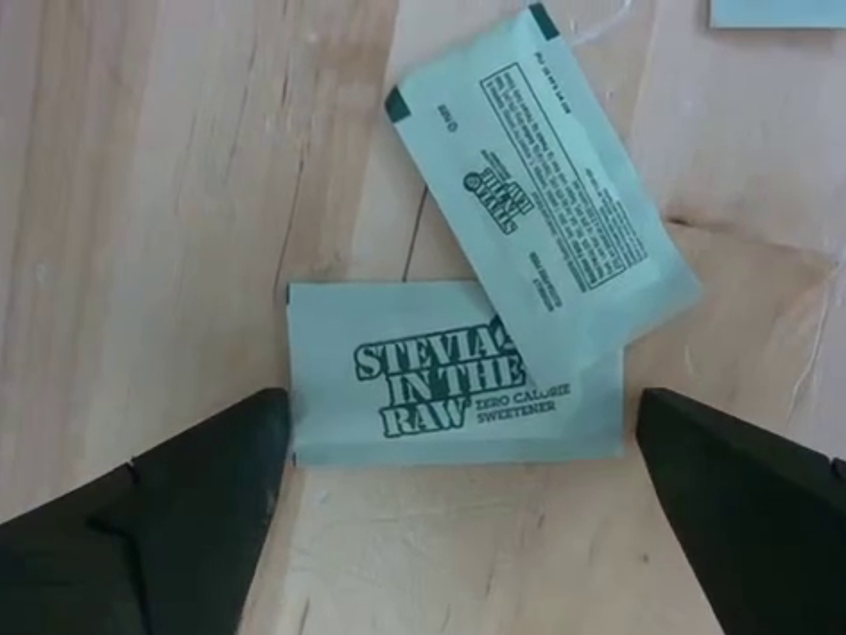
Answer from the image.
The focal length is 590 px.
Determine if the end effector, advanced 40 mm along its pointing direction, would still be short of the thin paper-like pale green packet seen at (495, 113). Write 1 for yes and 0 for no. 0
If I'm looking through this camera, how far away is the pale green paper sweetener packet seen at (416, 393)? 112 mm.
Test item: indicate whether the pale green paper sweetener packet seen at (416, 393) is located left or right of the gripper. Left.
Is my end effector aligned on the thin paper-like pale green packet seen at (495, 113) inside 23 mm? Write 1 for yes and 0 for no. 0
